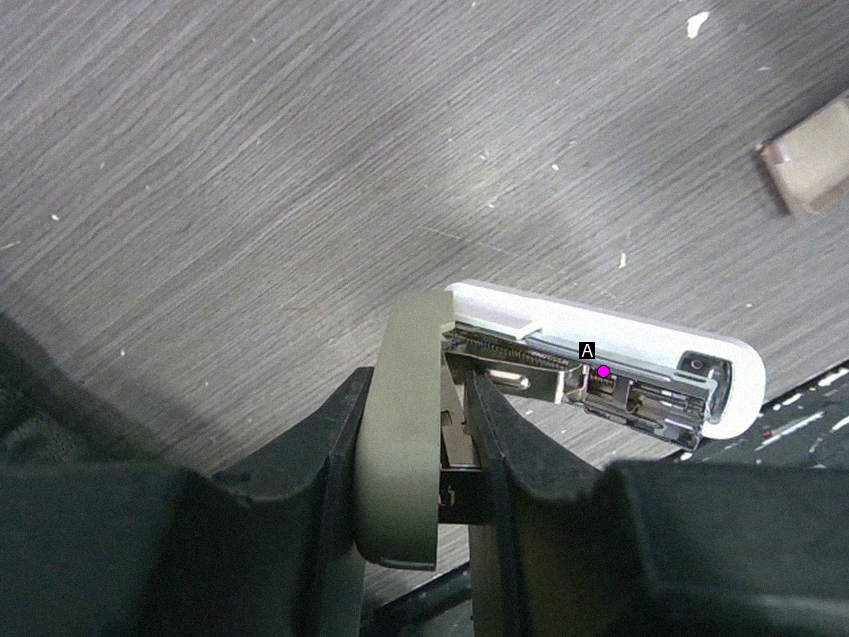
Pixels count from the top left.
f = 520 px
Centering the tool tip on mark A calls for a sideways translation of 5 cm right.
